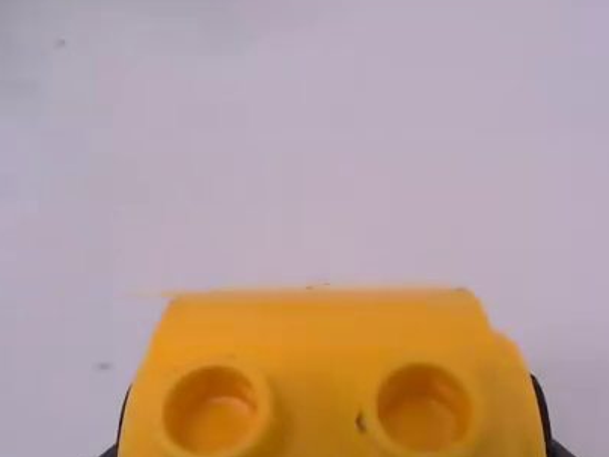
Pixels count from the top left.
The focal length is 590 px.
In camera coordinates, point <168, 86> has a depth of 213 mm.
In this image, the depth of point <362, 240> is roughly 163 mm.
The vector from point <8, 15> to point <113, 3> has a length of 46 mm.
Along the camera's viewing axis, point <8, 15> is 254 mm out.
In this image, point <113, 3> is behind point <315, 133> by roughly 60 mm.
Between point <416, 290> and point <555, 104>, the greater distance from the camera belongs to point <555, 104>.
